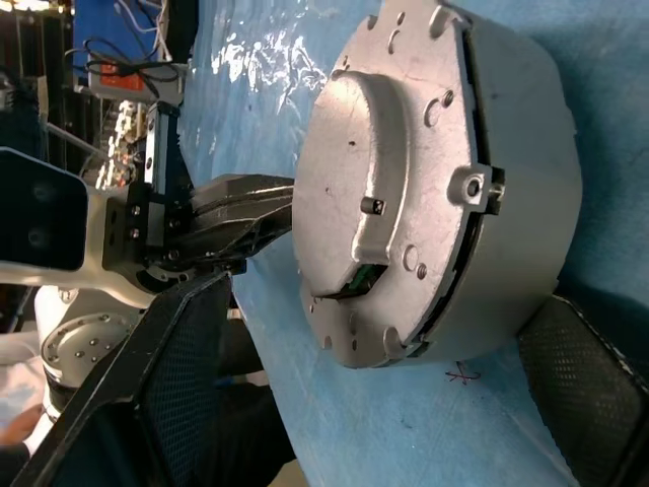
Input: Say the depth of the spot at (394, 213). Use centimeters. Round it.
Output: I'd estimate 8 centimeters.
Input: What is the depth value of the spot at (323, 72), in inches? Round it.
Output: About 8 inches.
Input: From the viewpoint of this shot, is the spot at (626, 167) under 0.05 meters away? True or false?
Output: false
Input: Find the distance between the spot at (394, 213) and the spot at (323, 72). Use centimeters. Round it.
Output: About 15 centimeters apart.
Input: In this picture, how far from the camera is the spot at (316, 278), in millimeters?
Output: Maybe 107 millimeters.
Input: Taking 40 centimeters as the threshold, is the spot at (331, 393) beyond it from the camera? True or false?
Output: false
